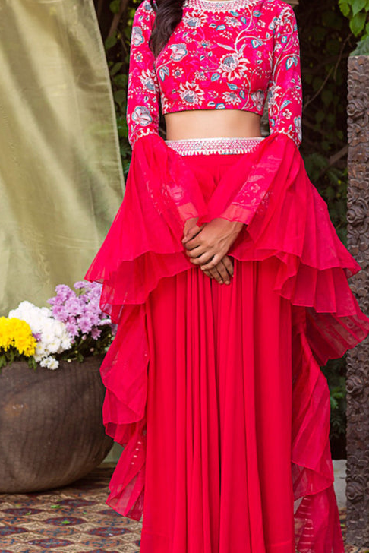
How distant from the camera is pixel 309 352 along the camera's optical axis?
16.6 ft

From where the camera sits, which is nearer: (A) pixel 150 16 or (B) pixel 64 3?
(A) pixel 150 16

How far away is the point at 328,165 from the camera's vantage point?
888 cm

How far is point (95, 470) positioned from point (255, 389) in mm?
3038

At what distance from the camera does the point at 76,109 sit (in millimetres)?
7844

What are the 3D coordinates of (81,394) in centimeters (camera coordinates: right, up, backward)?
(-37, -42, -699)

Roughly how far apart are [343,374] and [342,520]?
2.41 meters

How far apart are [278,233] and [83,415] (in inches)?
98.5

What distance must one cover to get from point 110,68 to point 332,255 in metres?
4.18

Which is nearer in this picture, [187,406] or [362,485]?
[187,406]

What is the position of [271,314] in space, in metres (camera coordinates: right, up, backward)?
(0.21, -0.09, -4.79)

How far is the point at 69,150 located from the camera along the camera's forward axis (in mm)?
7855

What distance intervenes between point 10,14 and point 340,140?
78.3 inches

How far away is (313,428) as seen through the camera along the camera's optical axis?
4.97 m

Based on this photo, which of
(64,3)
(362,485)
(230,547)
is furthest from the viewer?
(64,3)

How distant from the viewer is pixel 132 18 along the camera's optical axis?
8.92 meters

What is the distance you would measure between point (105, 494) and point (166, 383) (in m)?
2.28

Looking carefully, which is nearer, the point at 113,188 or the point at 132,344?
the point at 132,344

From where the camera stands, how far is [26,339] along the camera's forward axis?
22.7ft

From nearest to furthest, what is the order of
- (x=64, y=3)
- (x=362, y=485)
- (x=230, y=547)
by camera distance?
(x=230, y=547) → (x=362, y=485) → (x=64, y=3)

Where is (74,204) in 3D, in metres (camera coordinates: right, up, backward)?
(-0.44, 0.29, -7.84)

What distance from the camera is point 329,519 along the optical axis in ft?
16.6

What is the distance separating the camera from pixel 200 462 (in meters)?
4.69
